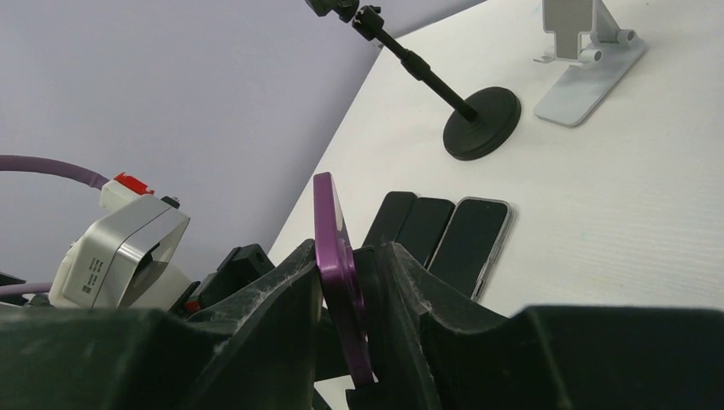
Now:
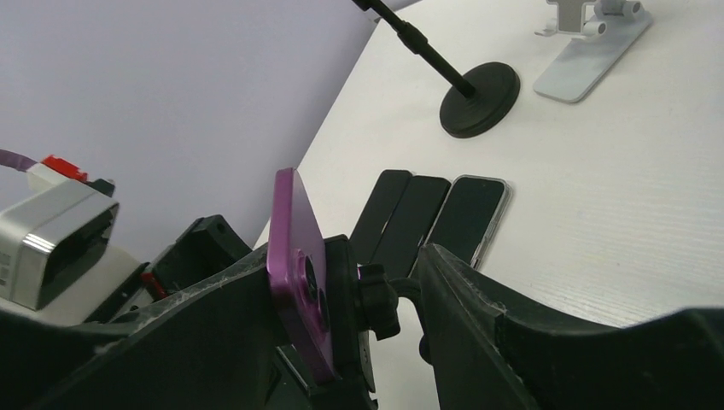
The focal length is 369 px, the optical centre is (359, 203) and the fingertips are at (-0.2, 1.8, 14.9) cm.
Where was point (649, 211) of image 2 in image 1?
[651, 233]
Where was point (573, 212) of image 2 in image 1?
[576, 233]
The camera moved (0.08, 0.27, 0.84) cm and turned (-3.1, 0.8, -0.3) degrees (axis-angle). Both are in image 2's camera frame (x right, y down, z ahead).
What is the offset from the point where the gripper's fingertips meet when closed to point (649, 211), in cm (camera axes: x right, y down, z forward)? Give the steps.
In image 1: (651, 233)
Lens distortion: small
Without the rotation = (651, 233) rotated by (3.1, -0.8, 0.3) degrees = (642, 214)
Parallax in x = 642 − 649 = -7 px, too small to triangulate
Estimated depth ≈ 28.6 cm
Right of the camera ≈ 22.8 cm
Down from the camera ≈ 0.6 cm
Offset = (right, down, depth) − fingertips = (22.8, 0.6, 28.6) − (-0.2, 1.8, 14.9) = (23.0, -1.2, 13.7) cm
Would the fingertips close on that exact spot? no
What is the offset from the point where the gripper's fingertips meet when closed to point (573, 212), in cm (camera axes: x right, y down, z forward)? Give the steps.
In image 1: (576, 233)
Lens distortion: small
Without the rotation = (576, 233) rotated by (3.1, -0.8, 0.3) degrees = (568, 214)
Parallax in x = 568 − 573 = -5 px, too small to triangulate
Estimated depth ≈ 33.0 cm
Right of the camera ≈ 19.3 cm
Down from the camera ≈ 0.8 cm
Offset = (right, down, depth) − fingertips = (19.3, 0.8, 33.0) − (-0.2, 1.8, 14.9) = (19.5, -1.0, 18.1) cm
Would the fingertips close on that exact spot? no
